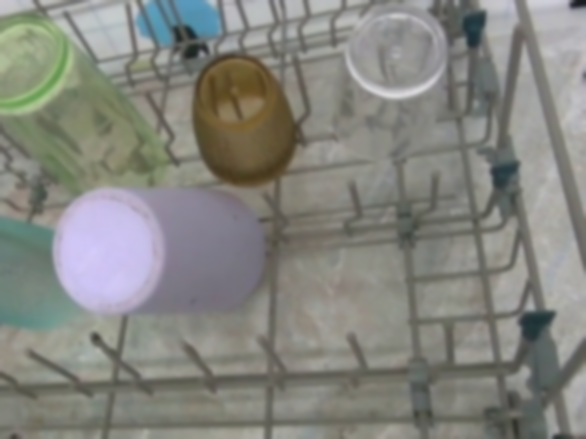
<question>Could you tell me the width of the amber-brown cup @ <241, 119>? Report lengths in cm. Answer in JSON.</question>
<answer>{"estimate_cm": 6.4}</answer>
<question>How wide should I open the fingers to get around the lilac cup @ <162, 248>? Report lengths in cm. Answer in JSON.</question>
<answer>{"estimate_cm": 6.4}</answer>
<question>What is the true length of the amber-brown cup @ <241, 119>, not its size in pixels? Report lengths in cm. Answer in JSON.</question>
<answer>{"estimate_cm": 9.2}</answer>
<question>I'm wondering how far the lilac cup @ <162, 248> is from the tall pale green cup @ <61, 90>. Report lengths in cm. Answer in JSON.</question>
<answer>{"estimate_cm": 12.7}</answer>
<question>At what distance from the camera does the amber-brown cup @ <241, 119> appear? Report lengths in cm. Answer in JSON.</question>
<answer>{"estimate_cm": 33.7}</answer>
